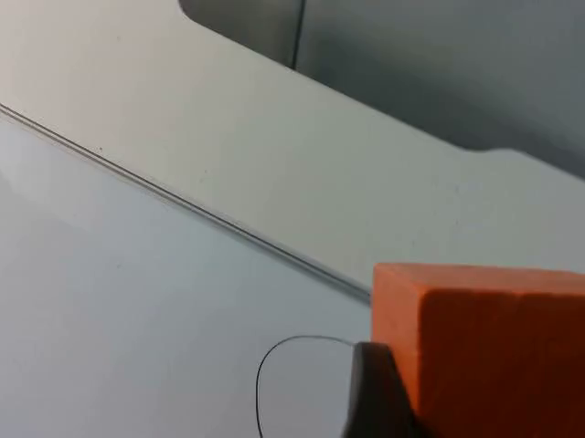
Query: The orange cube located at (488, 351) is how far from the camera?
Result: 3.5 inches.
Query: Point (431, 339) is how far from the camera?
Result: 3.5 inches.
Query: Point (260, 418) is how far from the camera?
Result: 17.0 inches.
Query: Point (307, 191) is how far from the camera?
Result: 21.2 inches.
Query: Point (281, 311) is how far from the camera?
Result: 18.6 inches.
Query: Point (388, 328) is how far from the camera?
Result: 4.6 inches.
